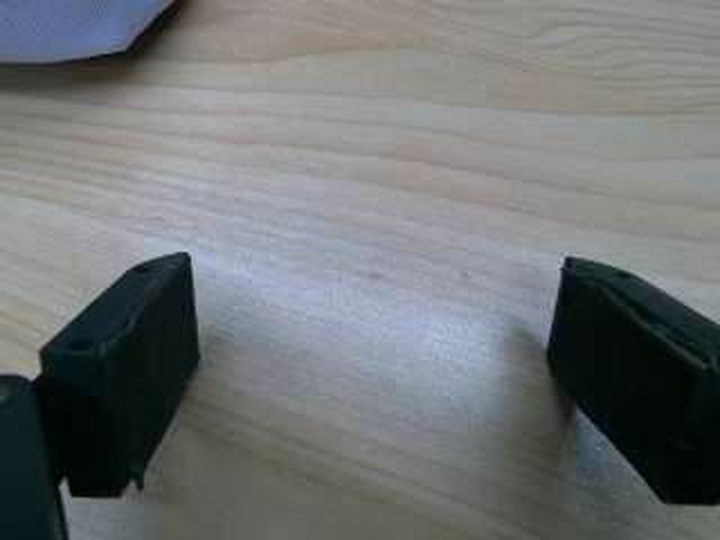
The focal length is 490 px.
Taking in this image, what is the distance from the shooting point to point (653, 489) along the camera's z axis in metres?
0.069

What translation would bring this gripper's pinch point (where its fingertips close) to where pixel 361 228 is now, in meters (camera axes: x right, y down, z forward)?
(-0.002, -0.016, 0.005)

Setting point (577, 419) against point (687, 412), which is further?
point (577, 419)

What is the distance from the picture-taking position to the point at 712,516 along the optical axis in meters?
0.084

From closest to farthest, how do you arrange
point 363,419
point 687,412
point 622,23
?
point 687,412 < point 363,419 < point 622,23

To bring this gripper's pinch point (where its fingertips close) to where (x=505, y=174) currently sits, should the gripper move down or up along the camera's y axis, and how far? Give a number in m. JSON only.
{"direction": "up", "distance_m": 0.031}

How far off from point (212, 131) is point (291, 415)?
0.257 feet

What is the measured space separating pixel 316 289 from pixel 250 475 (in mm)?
41

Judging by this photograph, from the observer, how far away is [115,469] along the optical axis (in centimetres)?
6.2

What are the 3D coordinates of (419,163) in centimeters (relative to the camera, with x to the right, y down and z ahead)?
(1.5, -2.8, 12.8)

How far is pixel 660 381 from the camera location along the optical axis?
0.220 feet

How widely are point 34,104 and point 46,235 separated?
1.79 inches

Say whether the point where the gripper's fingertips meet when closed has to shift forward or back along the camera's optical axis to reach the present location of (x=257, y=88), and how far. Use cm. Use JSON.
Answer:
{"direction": "forward", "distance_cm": 2.5}

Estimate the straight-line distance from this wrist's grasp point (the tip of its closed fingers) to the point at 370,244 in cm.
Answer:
1.3

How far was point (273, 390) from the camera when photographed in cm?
9.9

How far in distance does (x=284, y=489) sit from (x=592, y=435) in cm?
6.1

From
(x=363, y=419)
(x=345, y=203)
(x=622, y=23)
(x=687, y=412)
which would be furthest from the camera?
(x=622, y=23)

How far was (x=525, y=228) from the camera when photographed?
12.0cm

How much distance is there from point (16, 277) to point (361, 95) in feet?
0.325

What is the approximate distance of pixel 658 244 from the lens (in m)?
0.120

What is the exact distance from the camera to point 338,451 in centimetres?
9.4

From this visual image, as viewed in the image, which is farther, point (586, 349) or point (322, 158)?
point (322, 158)

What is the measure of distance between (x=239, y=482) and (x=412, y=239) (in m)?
0.064

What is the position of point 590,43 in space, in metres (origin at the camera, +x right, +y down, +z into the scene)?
(0.071, -0.069, 0.153)

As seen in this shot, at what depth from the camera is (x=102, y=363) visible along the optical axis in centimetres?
5.8

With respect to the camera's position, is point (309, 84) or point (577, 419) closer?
point (577, 419)

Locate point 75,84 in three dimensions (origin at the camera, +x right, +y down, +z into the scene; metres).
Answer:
(-0.082, -0.053, 0.135)
